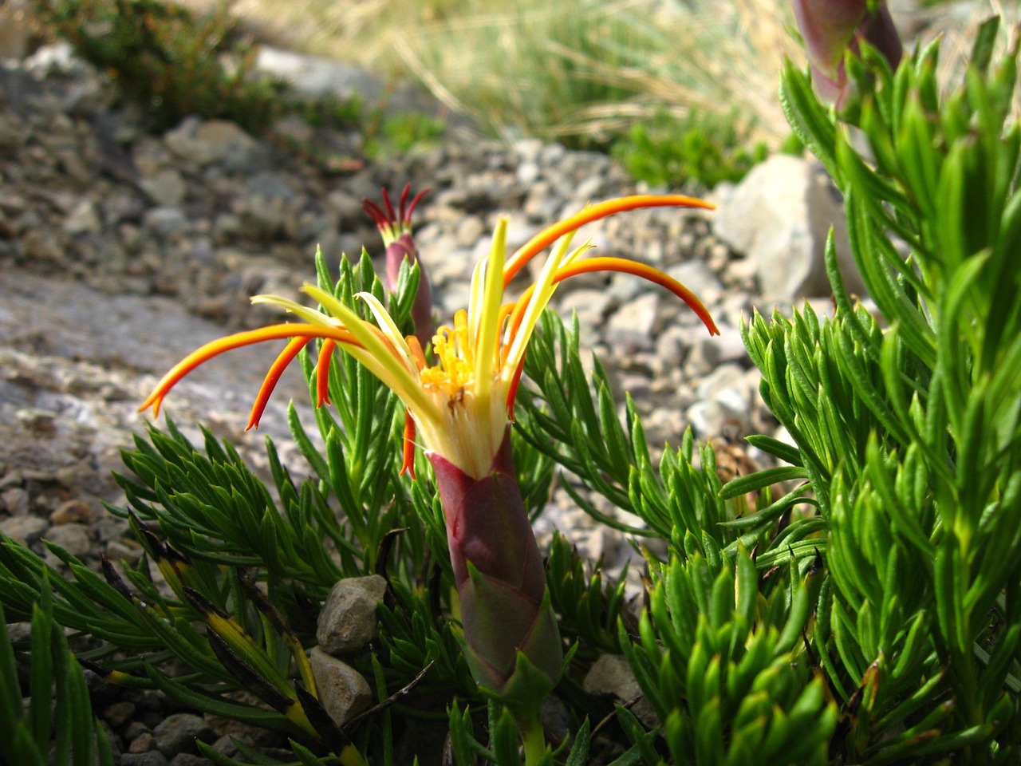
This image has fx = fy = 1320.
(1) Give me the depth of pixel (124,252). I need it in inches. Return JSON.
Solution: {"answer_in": 16.3}
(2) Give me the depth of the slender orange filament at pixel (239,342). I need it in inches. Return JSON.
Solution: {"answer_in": 5.3}
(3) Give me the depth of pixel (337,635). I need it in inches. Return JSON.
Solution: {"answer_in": 6.8}
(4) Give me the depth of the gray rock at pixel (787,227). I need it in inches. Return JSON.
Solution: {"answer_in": 16.0}
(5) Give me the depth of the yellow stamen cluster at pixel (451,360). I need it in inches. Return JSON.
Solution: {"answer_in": 6.0}
